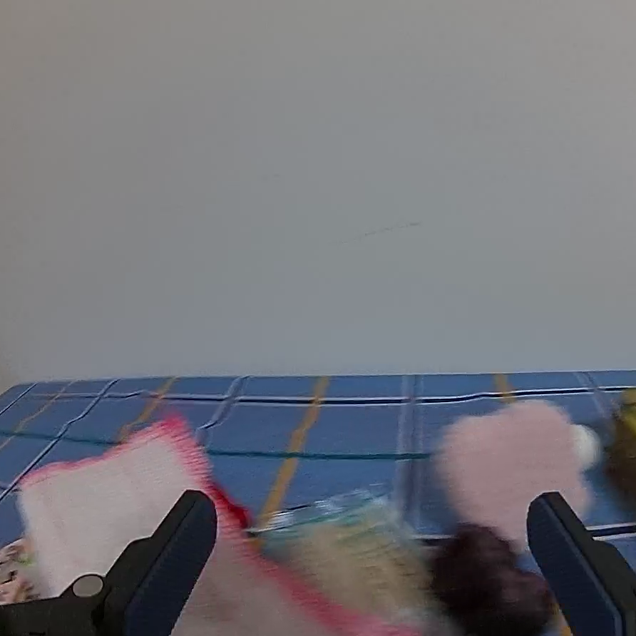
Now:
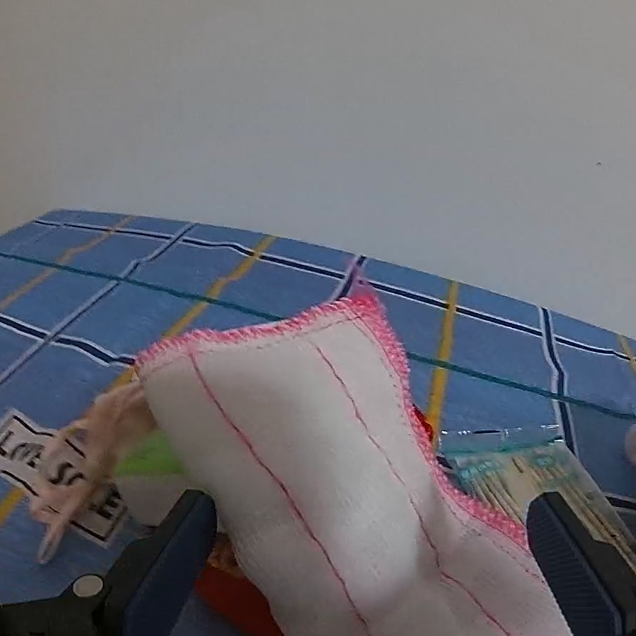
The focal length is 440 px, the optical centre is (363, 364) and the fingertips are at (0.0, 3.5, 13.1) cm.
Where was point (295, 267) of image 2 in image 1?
[188, 400]
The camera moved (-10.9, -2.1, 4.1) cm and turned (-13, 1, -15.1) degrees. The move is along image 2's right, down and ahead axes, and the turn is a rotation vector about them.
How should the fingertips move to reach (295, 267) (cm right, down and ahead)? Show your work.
Same point in image 1: (188, 400)
Lens distortion: too large to triangulate
Estimated depth ~ 34.0 cm
Right of the camera ~ -5.4 cm
Down from the camera ~ -7.7 cm
From the fingertips = (right, down, depth) - fingertips = (-5.4, -7.7, 34.0) - (0.0, 3.5, 13.1) = (-5.4, -11.2, 20.9) cm
Between the fingers? no
